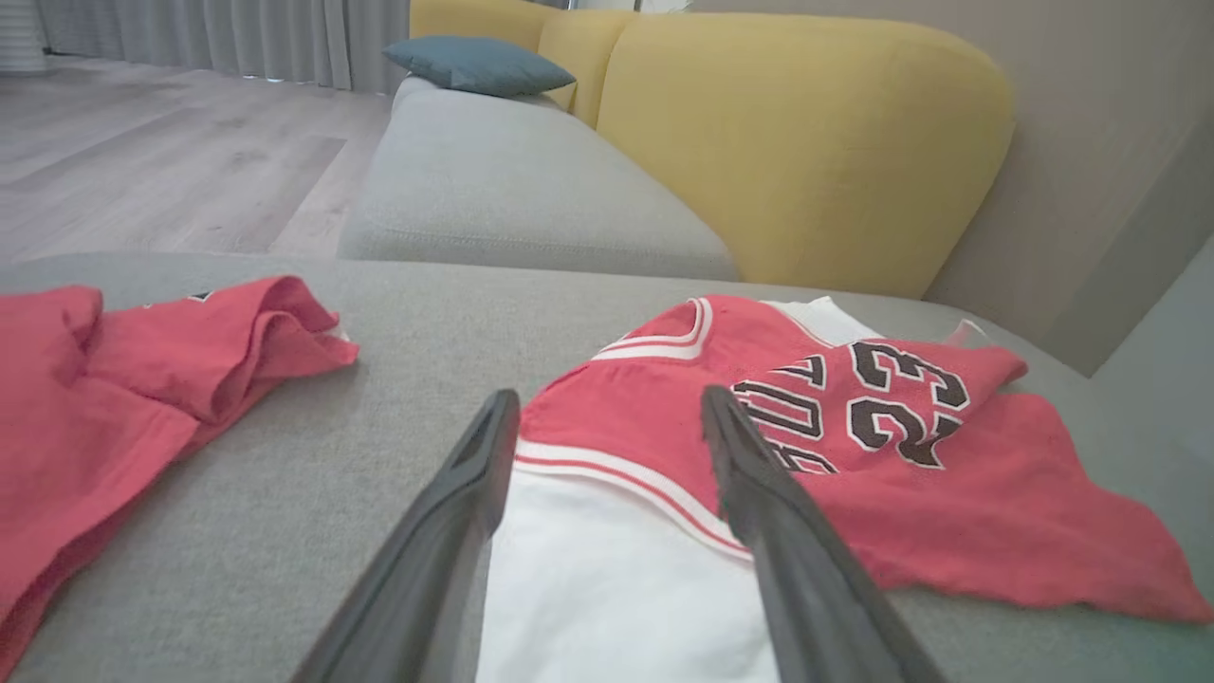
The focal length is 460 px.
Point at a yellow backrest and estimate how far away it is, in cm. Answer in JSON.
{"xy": [805, 143], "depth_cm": 64.4}
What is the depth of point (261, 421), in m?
0.217
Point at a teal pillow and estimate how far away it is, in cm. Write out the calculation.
Pixel: (480, 64)
Edges: (384, 49), (575, 81)
Apparent size = √((575 - 384)² + (81 - 49)²) = 194 px
True size ≈ 65.7 cm
Distance = focal length × true size / apparent size = 460 × 65.7 / 194 = 155.8 cm
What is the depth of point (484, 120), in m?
1.019
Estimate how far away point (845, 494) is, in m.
0.225
